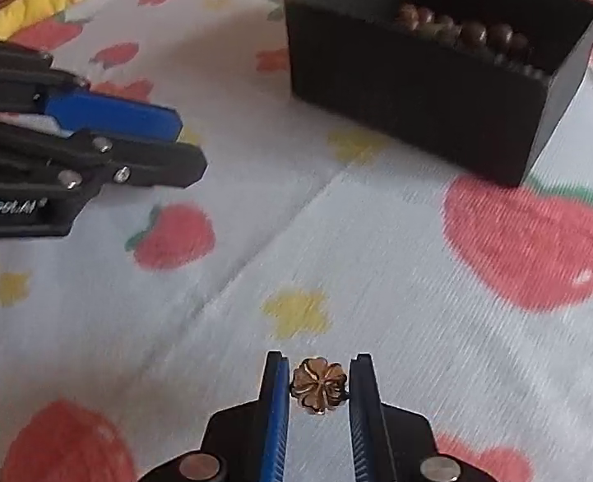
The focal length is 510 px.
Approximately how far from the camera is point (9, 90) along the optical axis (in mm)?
171

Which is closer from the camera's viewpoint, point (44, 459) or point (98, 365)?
point (44, 459)

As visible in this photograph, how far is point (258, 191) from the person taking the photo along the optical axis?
0.211 m

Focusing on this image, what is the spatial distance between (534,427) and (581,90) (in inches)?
8.52

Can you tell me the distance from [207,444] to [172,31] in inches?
12.30

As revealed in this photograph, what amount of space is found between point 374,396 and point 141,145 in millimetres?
121

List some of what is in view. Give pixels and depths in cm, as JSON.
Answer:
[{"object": "small flower-shaped earring", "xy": [319, 386], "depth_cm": 12.3}]

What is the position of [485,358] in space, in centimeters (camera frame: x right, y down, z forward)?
(6.1, 3.8, 15.4)

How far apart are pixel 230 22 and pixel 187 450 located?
289 millimetres

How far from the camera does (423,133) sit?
21.7 centimetres

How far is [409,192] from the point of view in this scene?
0.207 metres

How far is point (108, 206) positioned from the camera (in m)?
0.210

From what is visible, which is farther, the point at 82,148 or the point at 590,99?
the point at 590,99

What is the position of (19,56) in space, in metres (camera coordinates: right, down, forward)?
(-0.115, -0.076, 0.176)

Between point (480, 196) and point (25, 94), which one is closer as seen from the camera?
point (25, 94)

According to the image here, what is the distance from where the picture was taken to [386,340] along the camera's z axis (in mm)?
161

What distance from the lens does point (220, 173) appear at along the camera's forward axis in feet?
0.720

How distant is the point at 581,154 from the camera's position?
22.1cm
